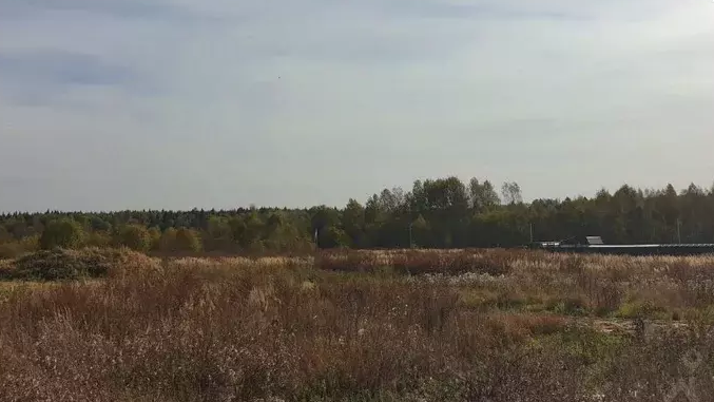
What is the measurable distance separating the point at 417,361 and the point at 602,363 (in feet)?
6.87

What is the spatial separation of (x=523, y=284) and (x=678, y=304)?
251 inches

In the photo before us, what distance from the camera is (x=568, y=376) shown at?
7.05 meters

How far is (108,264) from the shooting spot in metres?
30.0

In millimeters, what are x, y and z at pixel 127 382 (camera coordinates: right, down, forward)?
(-2164, 1712, 8147)

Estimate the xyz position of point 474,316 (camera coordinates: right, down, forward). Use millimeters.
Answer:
(1845, 1808, 13190)

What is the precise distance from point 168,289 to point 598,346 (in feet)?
21.8

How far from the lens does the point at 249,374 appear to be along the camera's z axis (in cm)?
836

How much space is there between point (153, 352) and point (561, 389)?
4.22m

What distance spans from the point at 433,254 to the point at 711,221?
49180mm

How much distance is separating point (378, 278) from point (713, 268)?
15318mm

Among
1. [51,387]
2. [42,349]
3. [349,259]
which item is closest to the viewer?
[51,387]

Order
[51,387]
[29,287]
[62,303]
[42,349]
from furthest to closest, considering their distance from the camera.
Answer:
1. [29,287]
2. [62,303]
3. [42,349]
4. [51,387]

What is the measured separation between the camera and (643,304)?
1767cm

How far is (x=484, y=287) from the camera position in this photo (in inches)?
916

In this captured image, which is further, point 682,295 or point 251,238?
point 251,238

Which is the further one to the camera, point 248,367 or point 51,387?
point 248,367

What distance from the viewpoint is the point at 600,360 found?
386 inches

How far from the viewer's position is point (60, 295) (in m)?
12.8

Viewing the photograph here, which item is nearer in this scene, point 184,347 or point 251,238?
point 184,347

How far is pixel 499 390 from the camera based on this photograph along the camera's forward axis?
20.7 ft

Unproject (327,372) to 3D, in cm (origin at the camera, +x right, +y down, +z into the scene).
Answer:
(-30, 180, 890)

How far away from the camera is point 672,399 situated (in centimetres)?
636
